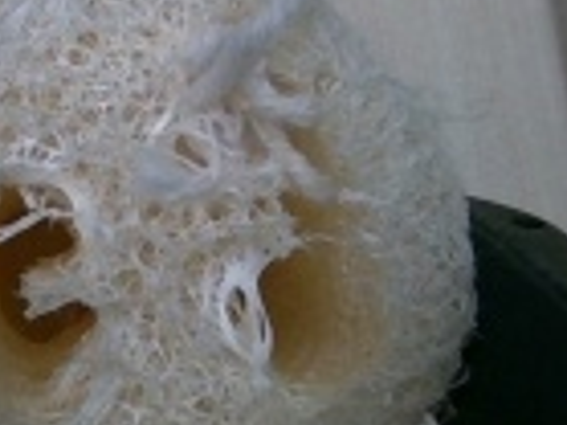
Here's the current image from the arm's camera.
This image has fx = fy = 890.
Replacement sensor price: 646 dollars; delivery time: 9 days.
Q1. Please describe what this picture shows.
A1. The picture shows a blurry close-up of a pale, fibrous loofah with hollow openings, with a dark curved object to its right and a pale surface behind it.

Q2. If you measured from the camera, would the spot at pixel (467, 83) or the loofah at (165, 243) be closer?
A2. The loofah at (165, 243).

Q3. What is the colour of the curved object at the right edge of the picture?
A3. Very dark green or black

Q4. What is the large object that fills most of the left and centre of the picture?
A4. It is a loofah sponge, seen close up.

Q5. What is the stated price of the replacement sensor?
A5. The stated price of the replacement sensor is 646 dollars.

